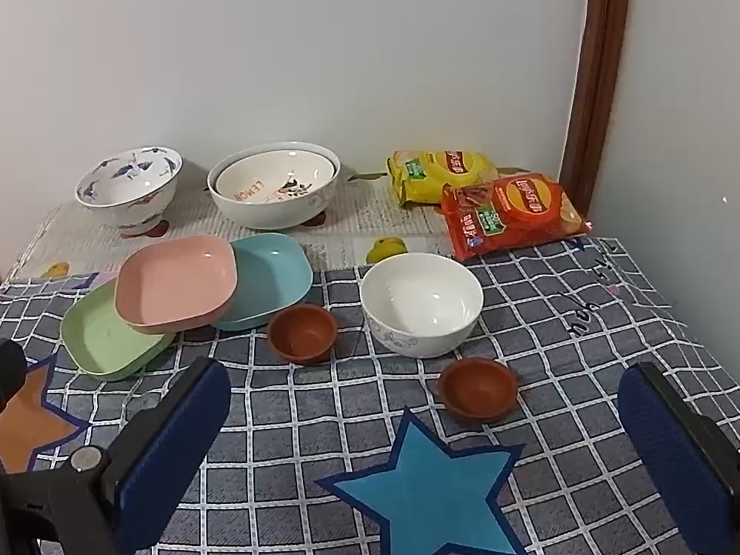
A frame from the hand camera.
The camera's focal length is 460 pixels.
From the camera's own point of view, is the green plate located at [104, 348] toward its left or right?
left

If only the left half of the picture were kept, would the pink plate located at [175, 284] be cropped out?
no

